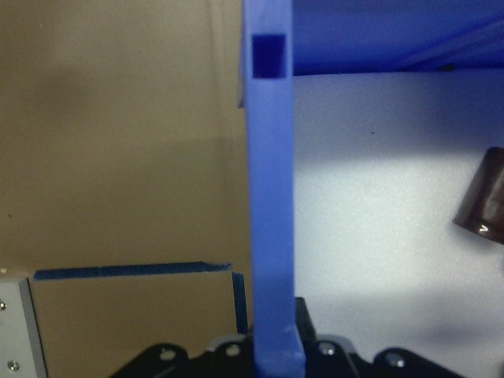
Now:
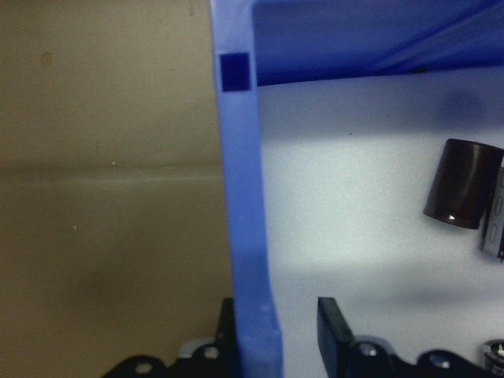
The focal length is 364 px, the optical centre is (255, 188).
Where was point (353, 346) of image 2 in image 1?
on the gripper
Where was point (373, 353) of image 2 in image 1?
on the gripper
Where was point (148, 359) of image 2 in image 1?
on the gripper
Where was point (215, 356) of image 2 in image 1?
on the gripper
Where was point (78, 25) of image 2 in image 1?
out of view
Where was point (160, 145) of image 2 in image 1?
out of view
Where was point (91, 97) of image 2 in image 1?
out of view
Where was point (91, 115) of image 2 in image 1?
out of view
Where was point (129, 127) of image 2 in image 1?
out of view
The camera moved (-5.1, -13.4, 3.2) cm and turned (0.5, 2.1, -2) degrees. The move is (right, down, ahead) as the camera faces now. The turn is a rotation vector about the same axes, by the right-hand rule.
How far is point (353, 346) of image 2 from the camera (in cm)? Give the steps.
Match in image 1: it moves with the camera, so can't triangulate
Depth: about 11.3 cm
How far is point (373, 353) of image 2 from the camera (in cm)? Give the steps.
Match in image 1: it moves with the camera, so can't triangulate
Depth: about 10.9 cm
